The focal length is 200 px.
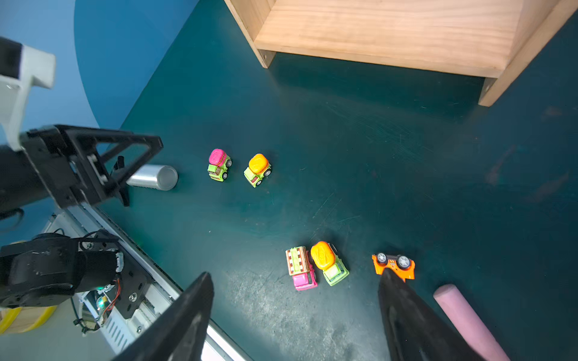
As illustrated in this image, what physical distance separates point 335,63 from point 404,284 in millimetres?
388

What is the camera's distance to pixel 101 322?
0.36 m

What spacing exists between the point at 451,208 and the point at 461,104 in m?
0.14

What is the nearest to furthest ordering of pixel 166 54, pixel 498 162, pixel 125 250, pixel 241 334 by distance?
pixel 498 162
pixel 241 334
pixel 125 250
pixel 166 54

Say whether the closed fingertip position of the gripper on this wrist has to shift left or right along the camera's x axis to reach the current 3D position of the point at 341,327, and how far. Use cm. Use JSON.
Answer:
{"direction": "right", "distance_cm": 6.4}

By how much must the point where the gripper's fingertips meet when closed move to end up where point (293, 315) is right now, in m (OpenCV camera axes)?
(0.004, 0.140, 0.181)

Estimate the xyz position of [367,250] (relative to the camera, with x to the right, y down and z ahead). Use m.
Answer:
(0.102, 0.106, 0.271)

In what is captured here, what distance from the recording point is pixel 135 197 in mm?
453

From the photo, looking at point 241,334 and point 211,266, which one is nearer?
point 241,334

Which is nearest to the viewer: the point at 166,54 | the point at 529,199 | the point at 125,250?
the point at 529,199

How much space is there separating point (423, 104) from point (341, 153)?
141 mm

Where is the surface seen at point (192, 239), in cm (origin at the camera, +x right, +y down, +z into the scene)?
(-17.9, 12.6, 36.8)

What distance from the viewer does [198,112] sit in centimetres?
47.7

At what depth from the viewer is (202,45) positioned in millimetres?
563

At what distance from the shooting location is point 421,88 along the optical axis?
319mm

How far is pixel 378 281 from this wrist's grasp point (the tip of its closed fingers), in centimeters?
21.5

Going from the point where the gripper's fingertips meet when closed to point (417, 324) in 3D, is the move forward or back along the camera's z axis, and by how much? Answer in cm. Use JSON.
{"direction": "back", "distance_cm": 2.7}

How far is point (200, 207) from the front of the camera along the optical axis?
38.6cm

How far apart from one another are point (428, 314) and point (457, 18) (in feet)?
1.15

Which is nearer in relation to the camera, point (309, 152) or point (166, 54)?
point (309, 152)

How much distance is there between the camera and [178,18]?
62.2 centimetres

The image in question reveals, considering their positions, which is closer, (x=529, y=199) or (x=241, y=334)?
(x=529, y=199)

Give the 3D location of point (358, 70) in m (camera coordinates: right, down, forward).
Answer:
(0.123, -0.162, 0.368)

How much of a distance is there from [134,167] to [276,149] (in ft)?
0.69

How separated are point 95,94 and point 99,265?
1.400 ft

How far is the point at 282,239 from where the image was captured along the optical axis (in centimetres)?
31.4

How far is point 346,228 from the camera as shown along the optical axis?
0.29m
